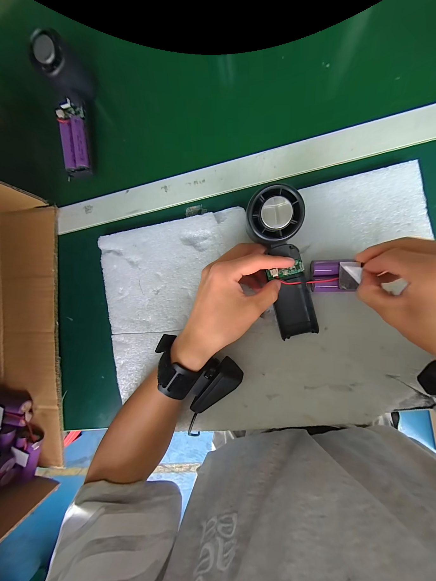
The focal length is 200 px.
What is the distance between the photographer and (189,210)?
0.278 meters

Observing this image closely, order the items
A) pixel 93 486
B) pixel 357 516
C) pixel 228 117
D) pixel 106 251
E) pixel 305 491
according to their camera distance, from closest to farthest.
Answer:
1. pixel 357 516
2. pixel 305 491
3. pixel 93 486
4. pixel 106 251
5. pixel 228 117

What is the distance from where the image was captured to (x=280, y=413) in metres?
0.245

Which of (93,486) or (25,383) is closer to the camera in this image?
(93,486)

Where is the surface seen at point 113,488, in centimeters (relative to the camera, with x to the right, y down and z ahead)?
(-11.1, 21.0, 21.3)

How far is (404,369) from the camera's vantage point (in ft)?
0.742

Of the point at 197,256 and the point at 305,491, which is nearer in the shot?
the point at 305,491

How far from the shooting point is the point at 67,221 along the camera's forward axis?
31.5 cm

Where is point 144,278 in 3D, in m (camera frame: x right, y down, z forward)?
(-0.100, -0.016, 0.276)

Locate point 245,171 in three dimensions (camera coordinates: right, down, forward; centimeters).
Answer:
(3.6, -15.7, 26.4)

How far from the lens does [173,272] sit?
0.269m

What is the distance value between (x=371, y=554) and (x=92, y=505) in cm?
24.4

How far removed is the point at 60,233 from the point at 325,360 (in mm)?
412

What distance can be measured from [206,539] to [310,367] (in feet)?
0.625

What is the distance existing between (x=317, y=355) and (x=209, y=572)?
0.208m

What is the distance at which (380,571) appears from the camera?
13.1 cm

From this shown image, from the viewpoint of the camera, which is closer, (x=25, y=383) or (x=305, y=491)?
(x=305, y=491)

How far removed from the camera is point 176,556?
0.182 metres

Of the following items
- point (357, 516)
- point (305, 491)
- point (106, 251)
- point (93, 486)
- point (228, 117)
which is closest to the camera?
point (357, 516)

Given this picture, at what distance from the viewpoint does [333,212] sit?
23.9 cm

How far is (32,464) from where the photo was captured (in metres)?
0.294

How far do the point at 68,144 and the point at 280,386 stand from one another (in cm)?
43.7

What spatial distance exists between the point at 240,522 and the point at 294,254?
266mm
